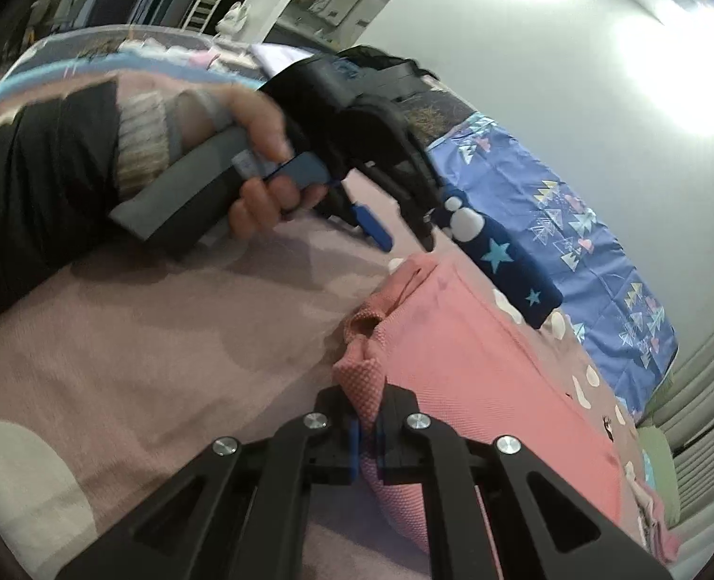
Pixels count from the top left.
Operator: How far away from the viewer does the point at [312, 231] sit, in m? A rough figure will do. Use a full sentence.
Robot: Measured from the camera, the point at [312, 231] is 0.22 metres away.
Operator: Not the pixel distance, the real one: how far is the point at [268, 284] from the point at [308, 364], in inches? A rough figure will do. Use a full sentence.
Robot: The segment joining the point at [268, 284] and the point at [308, 364] has a length of 2 inches.
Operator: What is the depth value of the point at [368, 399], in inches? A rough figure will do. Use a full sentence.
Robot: Looking through the camera, the point at [368, 399] is about 4 inches away.
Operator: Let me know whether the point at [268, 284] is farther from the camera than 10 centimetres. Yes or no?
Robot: yes
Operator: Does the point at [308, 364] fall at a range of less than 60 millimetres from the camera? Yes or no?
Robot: no
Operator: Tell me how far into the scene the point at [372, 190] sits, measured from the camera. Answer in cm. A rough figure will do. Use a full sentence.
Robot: The distance from the camera to the point at [372, 190] is 38 centimetres.
